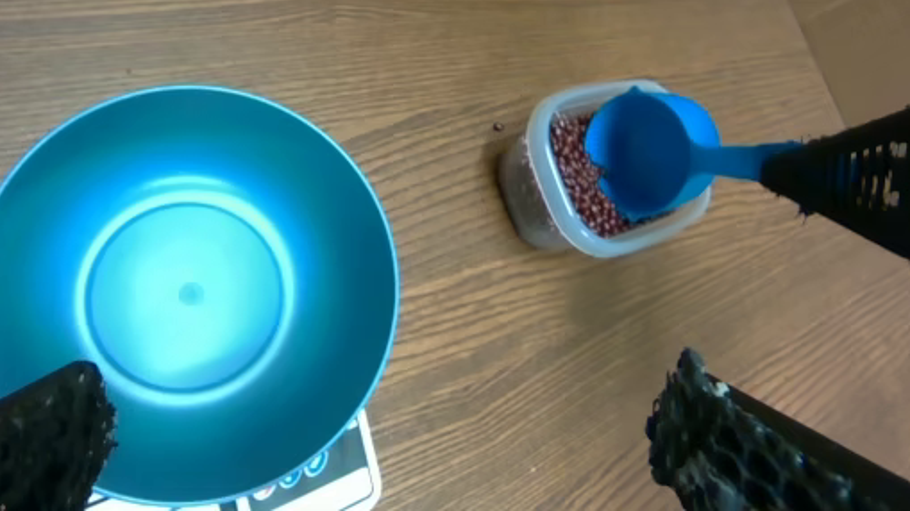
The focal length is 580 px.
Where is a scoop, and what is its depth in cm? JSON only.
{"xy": [653, 147], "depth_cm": 39.0}
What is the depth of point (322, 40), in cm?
41.1
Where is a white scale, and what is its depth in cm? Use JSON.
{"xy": [335, 485], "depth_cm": 31.7}
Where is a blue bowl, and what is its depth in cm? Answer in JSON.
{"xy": [185, 261], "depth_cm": 29.5}
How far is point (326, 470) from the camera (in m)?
0.316
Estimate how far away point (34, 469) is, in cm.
7.8
